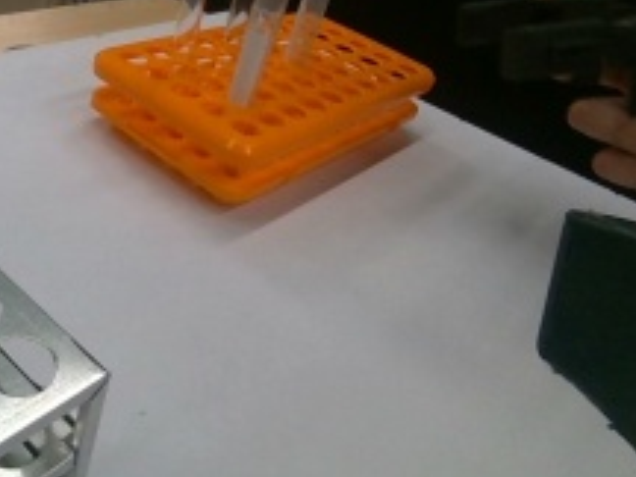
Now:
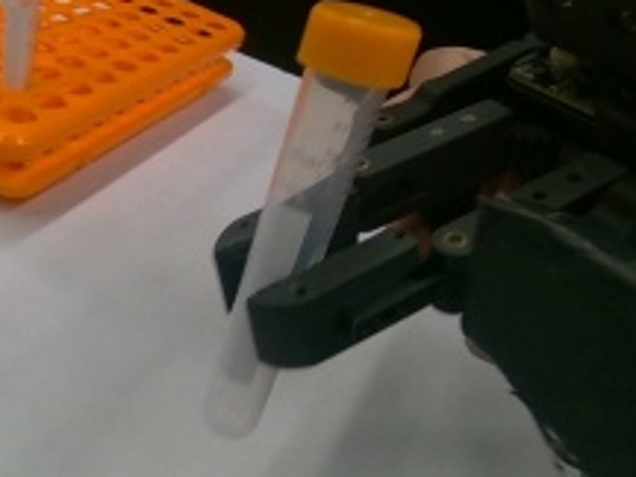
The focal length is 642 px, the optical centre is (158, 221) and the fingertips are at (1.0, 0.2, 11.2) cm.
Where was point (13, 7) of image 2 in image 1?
[251, 33]
